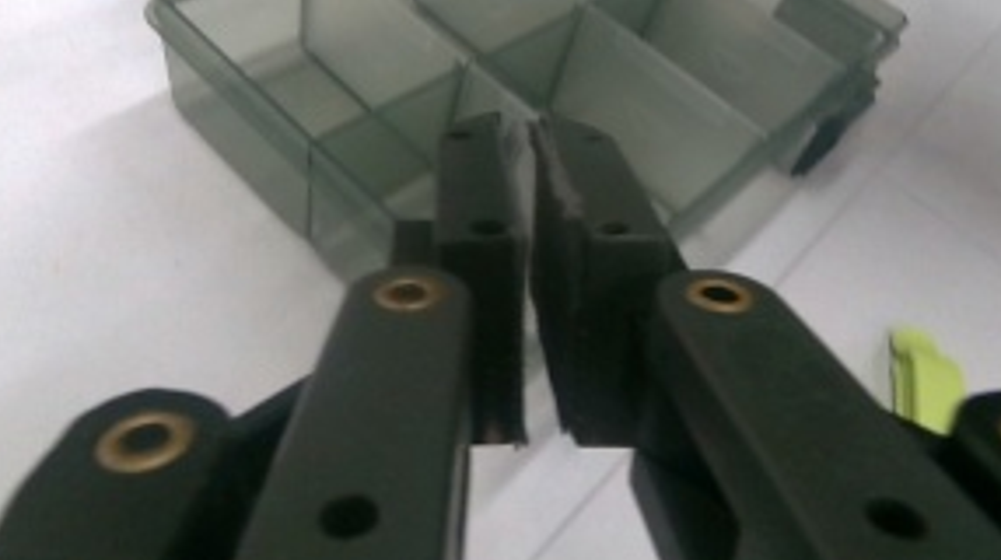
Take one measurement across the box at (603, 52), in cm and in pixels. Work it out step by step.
Actual size: about 20.9 cm
Edges: (166, 52), (887, 52)
Apparent size = 887 - 166 = 721 px
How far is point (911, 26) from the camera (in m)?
0.332
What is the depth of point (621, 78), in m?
0.217
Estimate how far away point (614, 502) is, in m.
0.172
